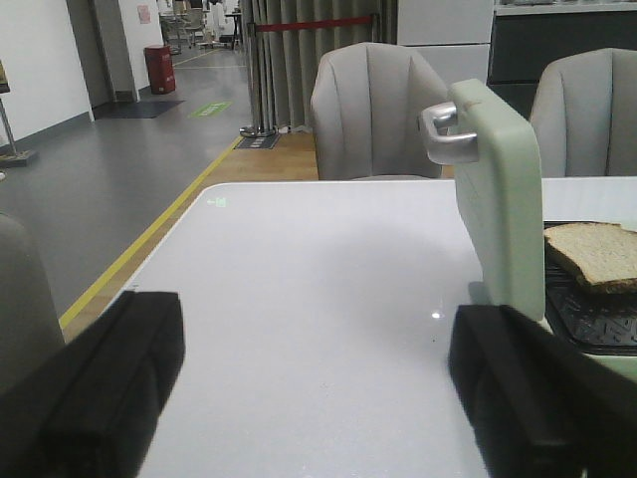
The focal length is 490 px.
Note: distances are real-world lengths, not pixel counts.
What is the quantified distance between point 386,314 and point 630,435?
495 millimetres

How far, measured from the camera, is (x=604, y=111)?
1306 millimetres

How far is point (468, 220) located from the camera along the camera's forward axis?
1.641 ft

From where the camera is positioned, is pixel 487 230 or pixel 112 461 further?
pixel 487 230

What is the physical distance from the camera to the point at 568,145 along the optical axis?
51.60 inches

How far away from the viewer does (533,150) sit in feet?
1.088

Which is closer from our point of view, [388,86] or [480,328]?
[480,328]

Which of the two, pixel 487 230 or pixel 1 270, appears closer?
pixel 487 230

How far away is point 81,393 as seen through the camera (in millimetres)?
76

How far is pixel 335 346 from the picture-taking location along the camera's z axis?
0.507m

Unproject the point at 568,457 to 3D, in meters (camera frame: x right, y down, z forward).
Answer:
(0.036, 0.035, 0.071)

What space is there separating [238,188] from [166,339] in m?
0.847

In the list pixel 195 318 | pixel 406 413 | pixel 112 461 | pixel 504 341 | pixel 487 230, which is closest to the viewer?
pixel 112 461

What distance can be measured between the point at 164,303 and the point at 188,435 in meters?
0.361

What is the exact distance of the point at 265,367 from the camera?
0.483 m

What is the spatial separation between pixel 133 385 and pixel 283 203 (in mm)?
777

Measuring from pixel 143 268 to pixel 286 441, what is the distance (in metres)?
0.362

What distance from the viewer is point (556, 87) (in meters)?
1.279

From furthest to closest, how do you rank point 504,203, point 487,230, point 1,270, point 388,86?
1. point 388,86
2. point 1,270
3. point 487,230
4. point 504,203

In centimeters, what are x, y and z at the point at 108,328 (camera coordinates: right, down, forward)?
(-4.0, 2.1, 9.3)

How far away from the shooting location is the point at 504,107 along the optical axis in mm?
395

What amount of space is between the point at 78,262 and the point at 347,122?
1476mm

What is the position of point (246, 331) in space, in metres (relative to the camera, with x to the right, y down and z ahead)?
(-0.080, 0.126, 0.538)
